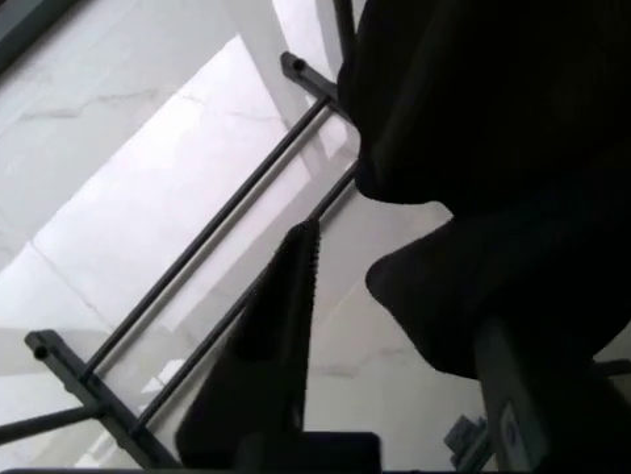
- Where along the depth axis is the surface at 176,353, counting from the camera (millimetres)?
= 815
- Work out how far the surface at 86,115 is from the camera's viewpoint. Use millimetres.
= 936
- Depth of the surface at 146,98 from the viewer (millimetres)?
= 925
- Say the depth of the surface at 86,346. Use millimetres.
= 841
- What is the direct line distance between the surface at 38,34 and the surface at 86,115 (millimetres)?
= 210
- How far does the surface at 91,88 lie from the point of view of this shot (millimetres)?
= 946
